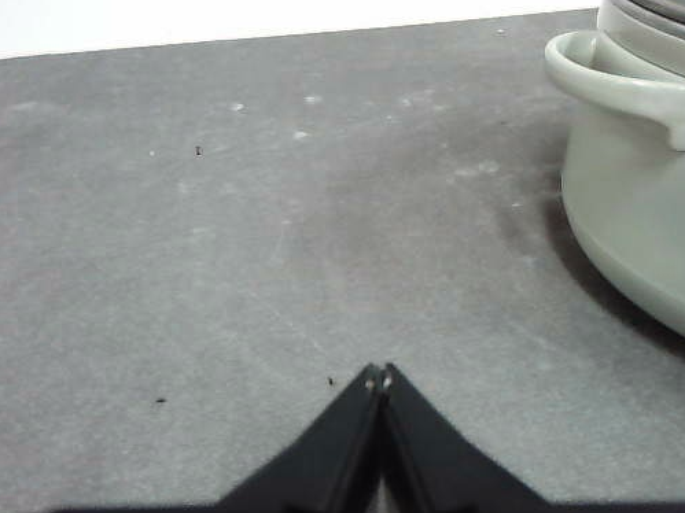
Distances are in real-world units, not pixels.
How far is it from pixel column 40, row 43 over to pixel column 44, row 210? Reply in plain English.

The segment joining pixel column 40, row 43 and pixel column 44, row 210 has a length of 35.8 cm.

What depth would a depth sensor at the camera report for pixel column 422, row 209? Reply in plain English.

Measured from the camera, pixel column 422, row 209 is 38.3 cm away.

What's the range from the camera to pixel column 44, row 210? Reply in plain English.

The z-distance from the camera to pixel column 44, row 210 is 40.9 cm.

How far from pixel column 538, row 361 is pixel column 201, row 125? Reply in plain English.

A string stretched from pixel column 201, row 125 to pixel column 538, row 361 would measure 34.2 cm.

As seen in the photo, which lies farther from the camera: pixel column 538, row 361 or pixel column 40, row 43? Reply in plain English.

Of pixel column 538, row 361 and pixel column 40, row 43, the more remote from the camera is pixel column 40, row 43.

dist pixel column 150, row 373 to pixel column 562, row 312? Reply in plain English.

Pixel column 150, row 373 and pixel column 562, row 312 are 19.4 cm apart.

Give me the depth of pixel column 562, row 312. Reply in plain English.

The picture puts pixel column 562, row 312 at a depth of 29.8 cm.

